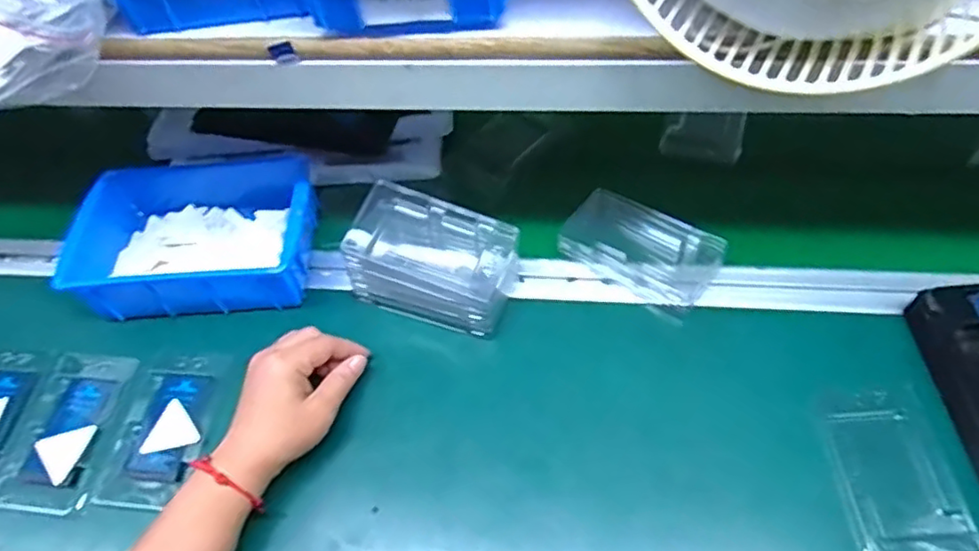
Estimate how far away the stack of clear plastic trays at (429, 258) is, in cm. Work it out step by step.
Edges: (347, 231), (512, 290)
Actual span ≈ 14.8 cm
Span in the image = √((512 − 347)² + (290 − 231)²) = 175 px
Focal length ≈ 640 px
Distance from the camera = focal length × actual span ÷ span in the image = 640 × 14.8 ÷ 175 = 54.1 cm
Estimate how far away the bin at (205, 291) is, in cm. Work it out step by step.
Edges: (61, 249), (315, 229)
Actual span ≈ 23.5 cm
Span in the image = √((315 − 61)² + (249 − 229)²) = 255 px
Distance from the camera = focal length × actual span ÷ span in the image = 640 × 23.5 ÷ 255 = 59.0 cm
